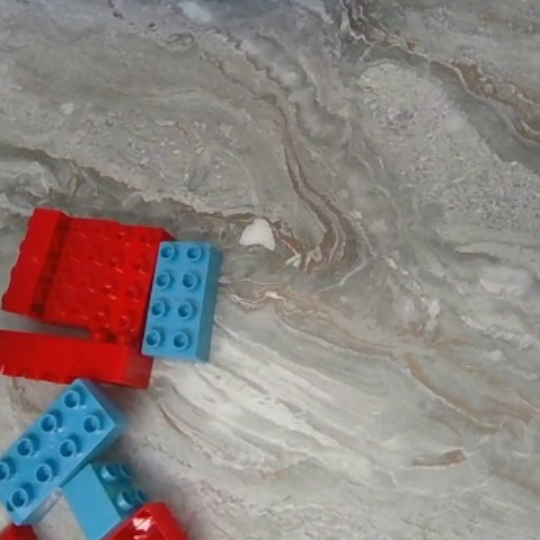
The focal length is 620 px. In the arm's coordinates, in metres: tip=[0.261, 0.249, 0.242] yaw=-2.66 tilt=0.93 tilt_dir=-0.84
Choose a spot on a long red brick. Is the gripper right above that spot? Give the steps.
Long red brick: pixel (58, 355)
Spot straight below the gripper: (409, 473)
Offset right in the picture ≈ -0.174 m
Offset up in the picture ≈ 0.062 m
Picture right, in the arm's axes = (cos(yaw), sin(yaw)) = (cos(-2.66), sin(-2.66)) = (-0.886, -0.463)
Picture up, in the arm's axes = (-sin(yaw), cos(yaw)) = (0.463, -0.886)
Move = offset right × picture right + offset up × picture up = -0.174 × (-0.886, -0.463) + 0.062 × (0.463, -0.886) = (0.183, 0.026) m
New position = tip + move = (0.261, 0.249) + (0.183, 0.026) = (0.444, 0.275) m
Distance to move = √(0.183² + 0.026²) = 0.185 m
Lined up (within 0.02 m)? 0.185 ≥ 0.02, so no
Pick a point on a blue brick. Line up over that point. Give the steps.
Blue brick: pixel (181, 299)
Spot straight below the gripper: (409, 473)
Offset right in the picture ≈ -0.108 m
Offset up in the picture ≈ 0.089 m
Picture right, in the arm's axes = (cos(yaw), sin(yaw)) = (cos(-2.66), sin(-2.66)) = (-0.886, -0.463)
Picture up, in the arm's axes = (-sin(yaw), cos(yaw)) = (0.463, -0.886)
Move = offset right × picture right + offset up × picture up = -0.108 × (-0.886, -0.463) + 0.089 × (0.463, -0.886) = (0.137, -0.029) m
New position = tip + move = (0.261, 0.249) + (0.137, -0.029) = (0.398, 0.220) m
Distance to move = √(0.137² + (-0.029)²) = 0.140 m
Lined up to begin with (within 0.02 m)? 0.140 ≥ 0.02, so no
